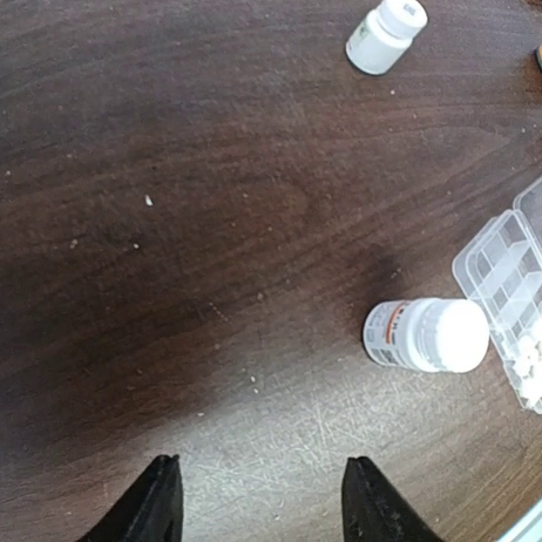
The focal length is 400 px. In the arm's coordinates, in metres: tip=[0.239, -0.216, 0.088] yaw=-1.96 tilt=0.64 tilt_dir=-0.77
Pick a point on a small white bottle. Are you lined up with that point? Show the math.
Small white bottle: at (380, 40)
Where the gripper would land, going straight down: (217, 418)
Error right in the picture ≈ 0.079 m
Error up in the picture ≈ 0.192 m
Picture right, in the arm's axes = (cos(yaw), sin(yaw)) = (cos(-1.96), sin(-1.96)) = (-0.379, -0.925)
Picture up, in the arm's axes = (-sin(yaw), cos(yaw)) = (0.925, -0.379)
Move = error right · picture right + error up · picture up = 0.079 · (-0.379, -0.925) + 0.192 · (0.925, -0.379) = (0.148, -0.146) m
New position = tip + move = (0.239, -0.216) + (0.148, -0.146) = (0.387, -0.362) m
Distance to move = √(0.148² + (-0.146)²) = 0.208 m
Lined up (within 0.02 m)? 0.208 ≥ 0.02, so no
